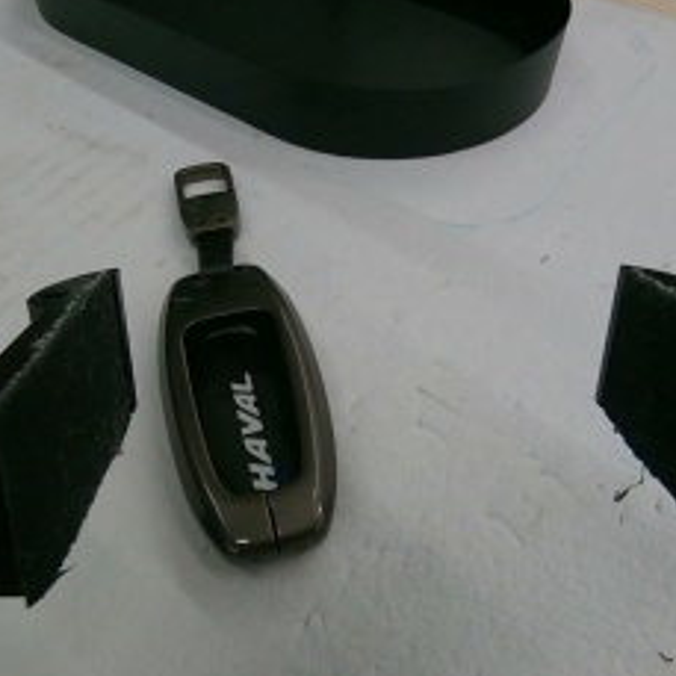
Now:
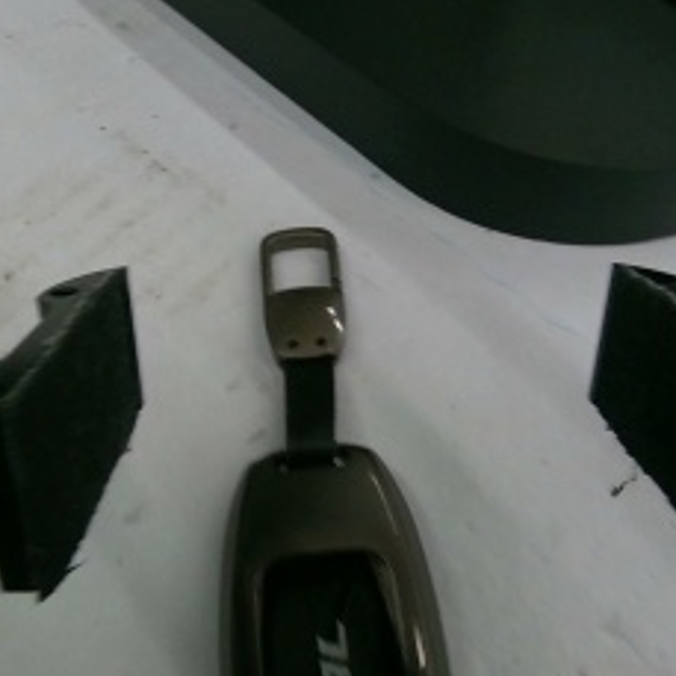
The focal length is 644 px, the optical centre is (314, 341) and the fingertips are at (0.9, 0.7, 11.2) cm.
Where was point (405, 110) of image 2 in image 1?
[268, 75]
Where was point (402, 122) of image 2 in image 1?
[268, 85]
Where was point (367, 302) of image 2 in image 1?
[255, 205]
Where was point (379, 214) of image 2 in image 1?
[261, 156]
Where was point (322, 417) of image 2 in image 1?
[224, 255]
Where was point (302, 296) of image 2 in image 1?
[207, 199]
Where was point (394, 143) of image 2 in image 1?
[266, 106]
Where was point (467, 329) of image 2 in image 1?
[329, 213]
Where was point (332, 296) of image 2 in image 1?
[228, 197]
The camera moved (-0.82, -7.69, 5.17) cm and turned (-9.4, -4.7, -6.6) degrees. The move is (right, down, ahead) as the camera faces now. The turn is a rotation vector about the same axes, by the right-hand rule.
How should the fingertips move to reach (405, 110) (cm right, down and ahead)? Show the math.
Same point in image 1: (268, 75)
Lens distortion: small
Corrected for the turn = (268, 75) rotated by (9.4, 4.7, 6.6) degrees = (359, -59)
Disparity in y = -59 - 110 = -169 px
Pixels from centre = -59 - 341 = -400 px
Depth = (focal length · move down - pixels from centre · move ahead) / disparity = (644 · (-7.69) - (-400) · 5.17) / (-169) = (-4952.36 - (-2068)) / (-169) = -2884.36 / (-169) = 17.1 cm
Right of the camera = (x - centre x) · depth / focal length = (405 - 314) · 17.1 / 644 = 2.4 cm
Down from the camera = (y - centre y) · depth / focal length = (110 - 341) · 17.1 / 644 = -6.1 cm
Offset = (right, down, depth) - fingertips = (2.4, -6.1, 17.1) - (0.9, 0.7, 11.2) = (1.5, -6.8, 5.9) cm
If I closed now, would that point be between the fingertips? no
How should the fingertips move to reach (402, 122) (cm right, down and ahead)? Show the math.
Same point in image 1: (268, 85)
Lens distortion: small
Corrected for the turn = (268, 85) rotated by (9.4, 4.7, 6.6) degrees = (358, -48)
Disparity in y = -48 - 122 = -170 px
Pixels from centre = -48 - 341 = -389 px
Depth = (focal length · move down - pixels from centre · move ahead) / disparity = (644 · (-7.69) - (-389) · 5.17) / (-170) = (-4952.36 - (-2011.13)) / (-170) = -2941.23 / (-170) = 17.3 cm
Right of the camera = (x - centre x) · depth / focal length = (402 - 314) · 17.3 / 644 = 2.4 cm
Down from the camera = (y - centre y) · depth / focal length = (122 - 341) · 17.3 / 644 = -5.9 cm
Offset = (right, down, depth) - fingertips = (2.4, -5.9, 17.3) - (0.9, 0.7, 11.2) = (1.5, -6.6, 6.1) cm
If I closed now, would that point be between the fingertips? no
